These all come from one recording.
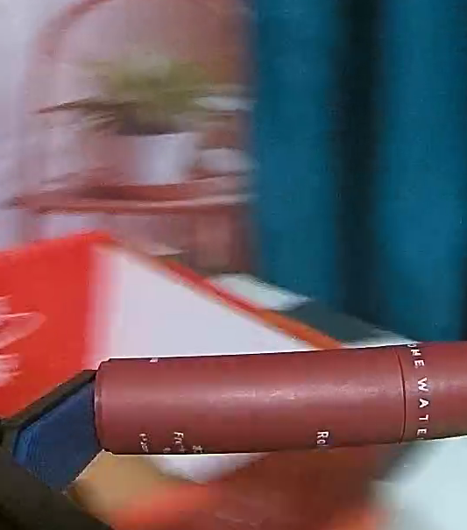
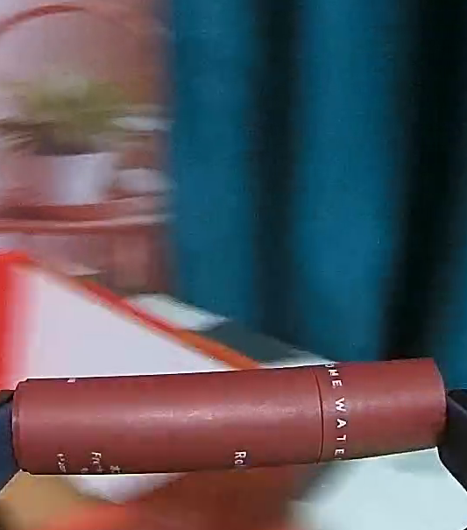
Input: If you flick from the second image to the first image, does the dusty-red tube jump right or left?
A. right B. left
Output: A
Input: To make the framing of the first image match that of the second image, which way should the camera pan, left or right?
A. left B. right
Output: B
